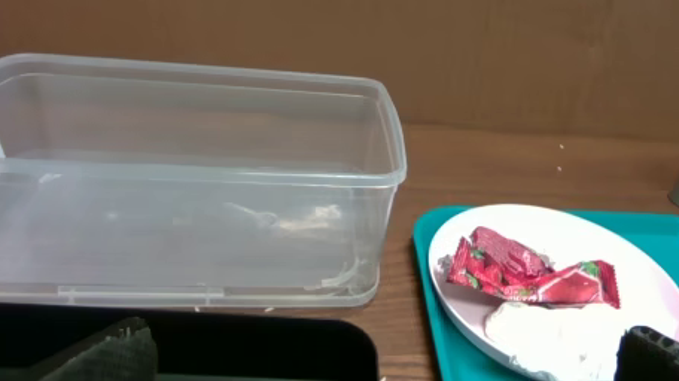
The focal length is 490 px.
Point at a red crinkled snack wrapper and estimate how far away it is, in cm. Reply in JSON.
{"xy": [581, 285], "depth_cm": 33.5}
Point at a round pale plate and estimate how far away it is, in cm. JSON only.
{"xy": [563, 237], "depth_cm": 41.7}
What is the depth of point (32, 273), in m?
0.31
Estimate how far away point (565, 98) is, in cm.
63.8
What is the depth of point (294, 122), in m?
0.45
